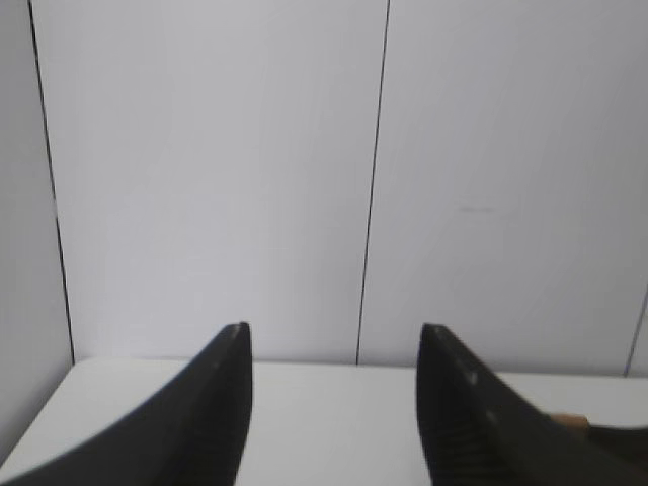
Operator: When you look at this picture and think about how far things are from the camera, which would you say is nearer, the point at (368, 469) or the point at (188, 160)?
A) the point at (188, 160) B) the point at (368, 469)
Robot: B) the point at (368, 469)
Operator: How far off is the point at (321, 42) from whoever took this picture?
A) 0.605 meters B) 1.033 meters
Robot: A) 0.605 meters
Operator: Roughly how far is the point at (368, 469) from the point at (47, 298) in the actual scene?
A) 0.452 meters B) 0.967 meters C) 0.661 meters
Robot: A) 0.452 meters
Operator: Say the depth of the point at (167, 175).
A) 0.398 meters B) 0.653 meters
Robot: B) 0.653 meters
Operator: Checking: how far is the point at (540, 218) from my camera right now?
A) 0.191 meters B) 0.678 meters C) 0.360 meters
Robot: B) 0.678 meters
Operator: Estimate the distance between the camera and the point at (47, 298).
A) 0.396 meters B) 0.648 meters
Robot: B) 0.648 meters
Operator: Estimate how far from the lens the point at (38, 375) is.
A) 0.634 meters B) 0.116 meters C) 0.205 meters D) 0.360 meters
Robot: A) 0.634 meters
